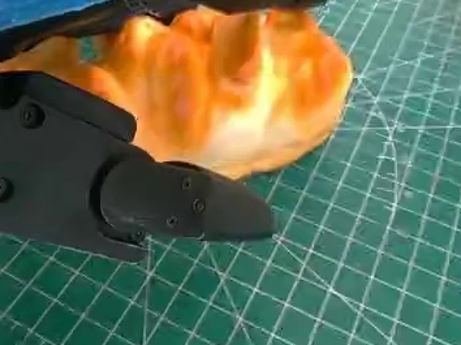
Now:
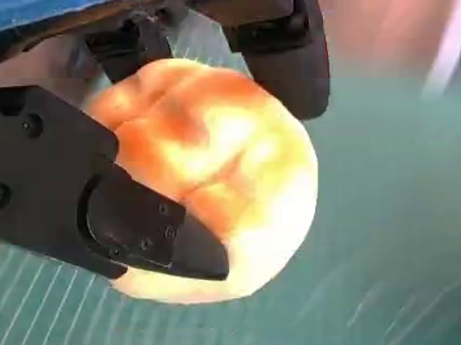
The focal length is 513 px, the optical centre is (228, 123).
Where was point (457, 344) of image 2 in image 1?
out of view
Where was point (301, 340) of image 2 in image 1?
[375, 23]
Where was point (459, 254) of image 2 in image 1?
out of view
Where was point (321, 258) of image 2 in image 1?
out of view
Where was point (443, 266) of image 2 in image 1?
out of view
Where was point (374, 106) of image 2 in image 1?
out of view
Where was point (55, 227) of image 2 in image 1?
on the gripper
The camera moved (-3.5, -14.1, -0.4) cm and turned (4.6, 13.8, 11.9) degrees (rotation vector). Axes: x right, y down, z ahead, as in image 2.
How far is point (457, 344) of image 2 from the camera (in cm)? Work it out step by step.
In image 1: out of view, so can't triangulate
Depth ≈ 25.2 cm
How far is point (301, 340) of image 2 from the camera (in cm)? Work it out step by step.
In image 1: (375, 23)
Lens distortion: small
Corrected for the turn = (375, 23) rotated by (-4.6, -13.8, -11.9) degrees = (229, 53)
Parallax in y = 53 - 340 = -287 px
Pixels from centre = 53 - 123 = -70 px
Depth = (focal length * move down - pixels from centre * move ahead) / parallax = (513 * (-14.1) - (-70) * (-0.4)) / (-287) = (-7233.3 - 28) / (-287) = -7261.3 / (-287) = 25.3 cm
